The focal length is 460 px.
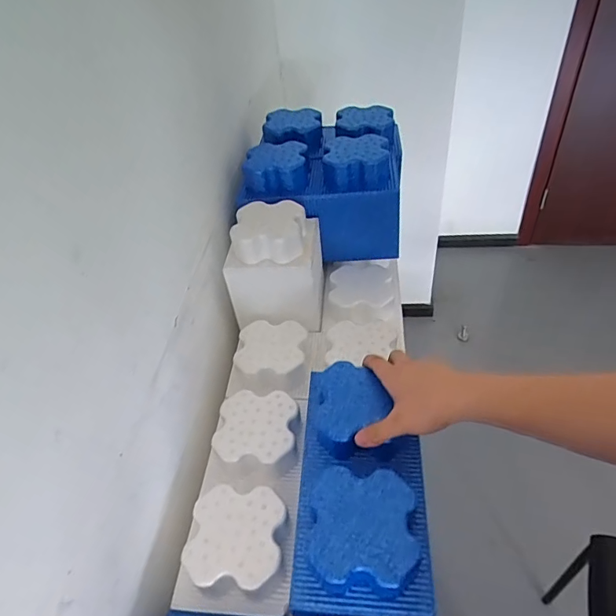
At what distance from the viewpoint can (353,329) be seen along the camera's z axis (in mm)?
774

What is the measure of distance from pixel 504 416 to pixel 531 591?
4.215 feet

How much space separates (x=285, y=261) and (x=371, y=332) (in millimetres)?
186

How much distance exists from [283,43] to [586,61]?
1592 mm

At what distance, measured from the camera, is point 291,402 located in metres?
0.680

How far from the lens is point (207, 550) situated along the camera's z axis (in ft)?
1.780

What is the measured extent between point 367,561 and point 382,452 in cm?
14.4

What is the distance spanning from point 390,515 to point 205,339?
383 mm

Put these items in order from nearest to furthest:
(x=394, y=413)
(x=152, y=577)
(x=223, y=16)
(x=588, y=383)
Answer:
1. (x=588, y=383)
2. (x=394, y=413)
3. (x=152, y=577)
4. (x=223, y=16)

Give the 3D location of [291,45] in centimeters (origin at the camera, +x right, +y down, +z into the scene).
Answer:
(-4.2, -68.5, 119.5)

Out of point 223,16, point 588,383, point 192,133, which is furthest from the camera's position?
point 223,16

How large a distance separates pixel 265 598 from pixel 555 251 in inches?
93.59

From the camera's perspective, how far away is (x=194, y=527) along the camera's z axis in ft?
1.865

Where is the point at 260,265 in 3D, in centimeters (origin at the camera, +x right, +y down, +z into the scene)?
(-8.0, -7.1, 77.2)

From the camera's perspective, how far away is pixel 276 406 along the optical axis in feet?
2.227

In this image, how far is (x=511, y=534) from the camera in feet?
4.773

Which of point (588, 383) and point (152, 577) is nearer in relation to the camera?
point (588, 383)

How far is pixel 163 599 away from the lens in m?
0.605

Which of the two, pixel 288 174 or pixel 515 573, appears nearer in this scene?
pixel 288 174

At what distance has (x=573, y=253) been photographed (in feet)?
7.801

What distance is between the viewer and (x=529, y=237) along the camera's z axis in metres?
2.381

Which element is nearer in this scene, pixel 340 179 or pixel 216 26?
pixel 340 179

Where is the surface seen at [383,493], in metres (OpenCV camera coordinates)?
(0.083, 0.203, 0.500)
